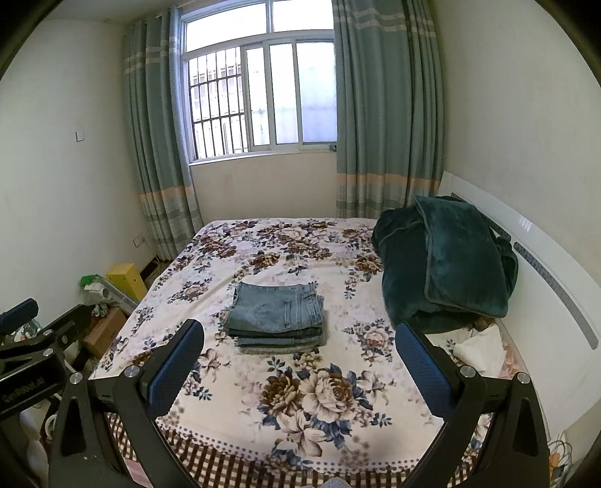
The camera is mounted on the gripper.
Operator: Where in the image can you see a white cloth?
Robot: (479,347)
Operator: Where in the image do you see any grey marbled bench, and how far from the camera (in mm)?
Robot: This photo doesn't show any grey marbled bench.
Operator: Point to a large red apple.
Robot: I don't see any large red apple in this image.
